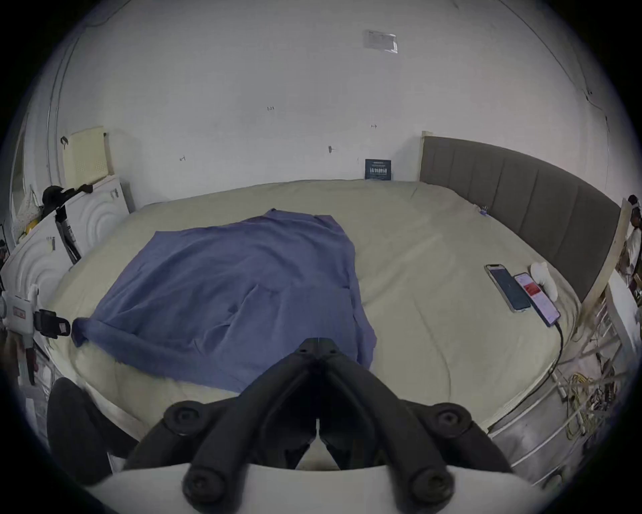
Q1. Depth check: is pixel (x=389, y=378) in front of pixel (x=372, y=164) from the camera's point of view? Yes or no?
A1. yes

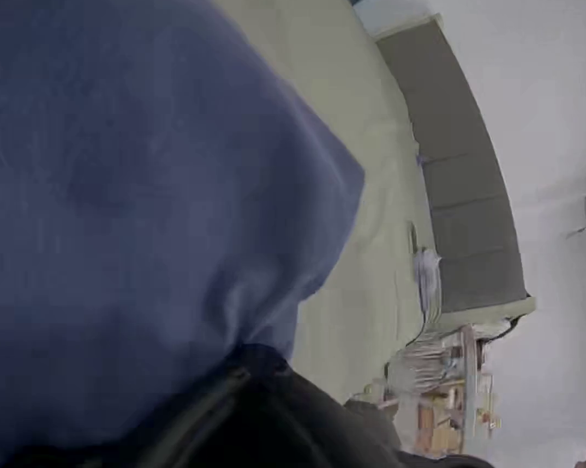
Q2. Depth check: is pixel (x=474, y=261) in front of pixel (x=388, y=172) from the camera's point of view? Yes or no?
A2. no

